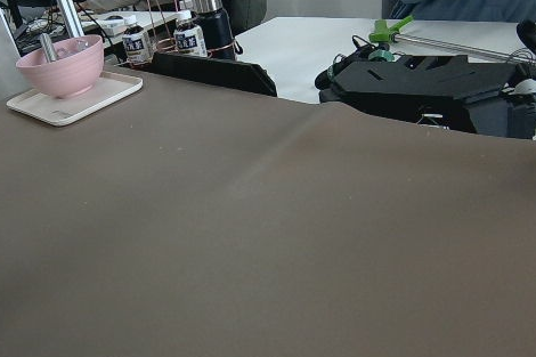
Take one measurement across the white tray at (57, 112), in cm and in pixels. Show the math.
Actual size ≈ 26.6 cm
Opposite edges: (23, 113), (141, 83)
Size in pixels = √((141 - 23)² + (113 - 83)²) = 122 px
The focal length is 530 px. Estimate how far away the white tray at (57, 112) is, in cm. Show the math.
Depth = focal length · actual size / size in pixels = 530 · 26.6 / 122 = 115.6 cm
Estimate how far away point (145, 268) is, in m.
0.568
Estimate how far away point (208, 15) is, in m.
1.198
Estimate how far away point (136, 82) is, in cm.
116.3
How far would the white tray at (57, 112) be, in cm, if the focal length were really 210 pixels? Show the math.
Depth = focal length · actual size / size in pixels = 210 · 26.6 / 122 = 45.8 cm
